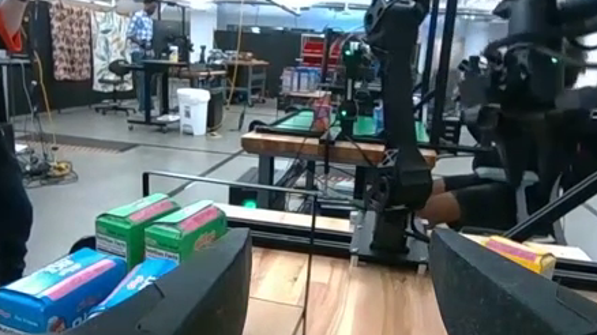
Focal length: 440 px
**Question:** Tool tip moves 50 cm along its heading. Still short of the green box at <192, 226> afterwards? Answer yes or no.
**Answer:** no

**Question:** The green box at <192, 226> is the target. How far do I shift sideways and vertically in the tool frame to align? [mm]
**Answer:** The in-plane displacement from the gripper axis to the green box at <192, 226> amounts to 110 mm to the left and 118 mm down.

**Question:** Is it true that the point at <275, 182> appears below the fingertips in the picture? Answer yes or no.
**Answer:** No.

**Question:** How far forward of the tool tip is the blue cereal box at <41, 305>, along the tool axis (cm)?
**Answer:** About 11.3 cm, forward only.

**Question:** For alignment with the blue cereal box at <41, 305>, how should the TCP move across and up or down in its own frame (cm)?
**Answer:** You'd move 16.2 cm to the left and 10.1 cm down.

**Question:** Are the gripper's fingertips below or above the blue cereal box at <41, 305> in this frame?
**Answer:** In the frame, the gripper's fingertips are above the blue cereal box at <41, 305>.

